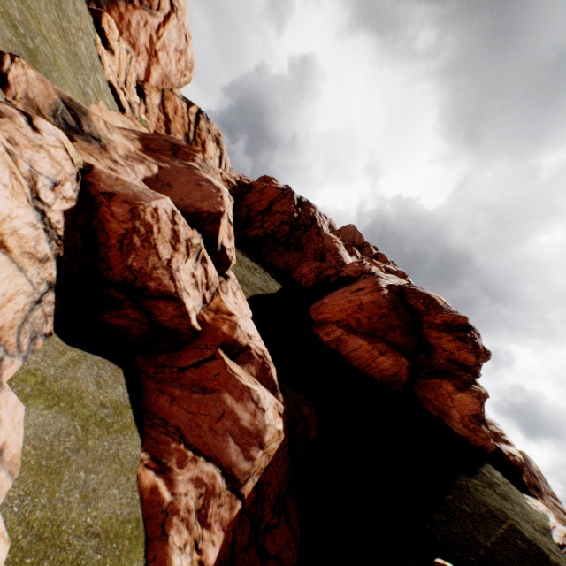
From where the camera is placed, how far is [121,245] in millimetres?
9344

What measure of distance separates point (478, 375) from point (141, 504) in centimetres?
2209

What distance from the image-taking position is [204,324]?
482 inches

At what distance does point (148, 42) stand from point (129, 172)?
4697cm

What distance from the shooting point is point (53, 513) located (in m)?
5.83

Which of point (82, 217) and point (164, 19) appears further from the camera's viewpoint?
point (164, 19)

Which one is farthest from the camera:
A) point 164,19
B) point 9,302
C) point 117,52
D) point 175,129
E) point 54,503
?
point 175,129

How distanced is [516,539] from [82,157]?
2289 cm

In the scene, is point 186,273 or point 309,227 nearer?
point 186,273

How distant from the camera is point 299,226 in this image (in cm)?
3725

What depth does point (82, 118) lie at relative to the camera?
1206 centimetres

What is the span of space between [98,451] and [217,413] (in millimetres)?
3686

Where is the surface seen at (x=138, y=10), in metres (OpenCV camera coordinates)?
(-20.28, -38.26, 39.69)

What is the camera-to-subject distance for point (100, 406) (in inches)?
322

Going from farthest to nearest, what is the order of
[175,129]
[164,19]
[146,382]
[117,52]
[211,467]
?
[175,129] > [164,19] > [117,52] > [146,382] > [211,467]

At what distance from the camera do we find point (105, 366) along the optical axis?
923 cm

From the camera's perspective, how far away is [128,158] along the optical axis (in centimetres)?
1292

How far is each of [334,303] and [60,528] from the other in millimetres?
20428

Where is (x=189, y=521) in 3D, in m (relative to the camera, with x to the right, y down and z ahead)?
(-2.54, 6.50, 7.72)

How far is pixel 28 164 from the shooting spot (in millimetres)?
7457

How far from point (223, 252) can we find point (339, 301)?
12.2 meters

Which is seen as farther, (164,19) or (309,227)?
(164,19)

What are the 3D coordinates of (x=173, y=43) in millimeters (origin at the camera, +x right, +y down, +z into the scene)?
(-17813, -39016, 46156)
